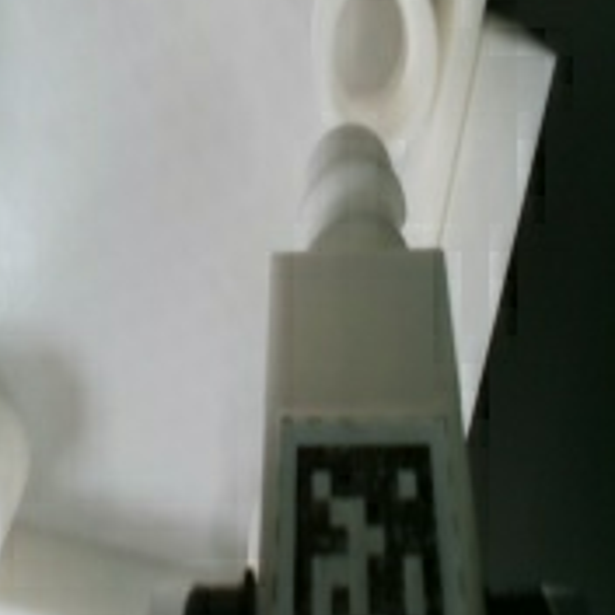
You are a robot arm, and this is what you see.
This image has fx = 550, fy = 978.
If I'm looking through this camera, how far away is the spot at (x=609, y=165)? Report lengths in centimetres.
About 18.3 cm from the camera.
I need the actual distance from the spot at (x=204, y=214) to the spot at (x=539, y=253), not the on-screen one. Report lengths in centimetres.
Just about 11.5 cm.
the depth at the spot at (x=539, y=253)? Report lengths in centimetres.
18.9 cm.
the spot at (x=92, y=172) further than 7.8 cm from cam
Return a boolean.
True
